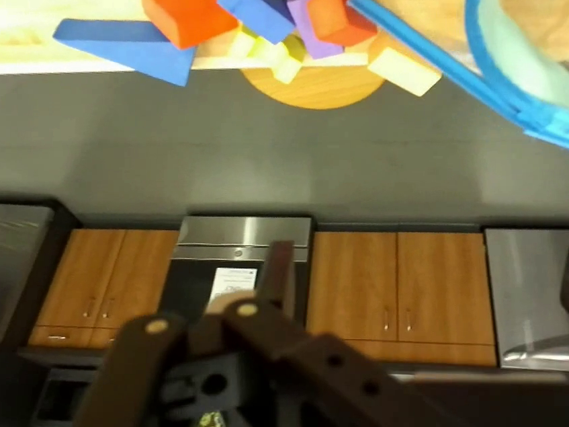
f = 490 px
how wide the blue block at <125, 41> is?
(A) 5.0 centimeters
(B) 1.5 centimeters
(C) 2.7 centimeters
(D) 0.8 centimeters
A
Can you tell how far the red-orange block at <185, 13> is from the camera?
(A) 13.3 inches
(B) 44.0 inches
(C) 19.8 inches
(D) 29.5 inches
C
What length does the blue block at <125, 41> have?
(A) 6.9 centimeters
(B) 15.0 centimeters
B
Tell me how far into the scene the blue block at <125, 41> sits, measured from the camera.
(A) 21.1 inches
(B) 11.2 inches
A
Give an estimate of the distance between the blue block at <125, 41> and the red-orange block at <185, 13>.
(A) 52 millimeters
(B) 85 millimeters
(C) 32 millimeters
B
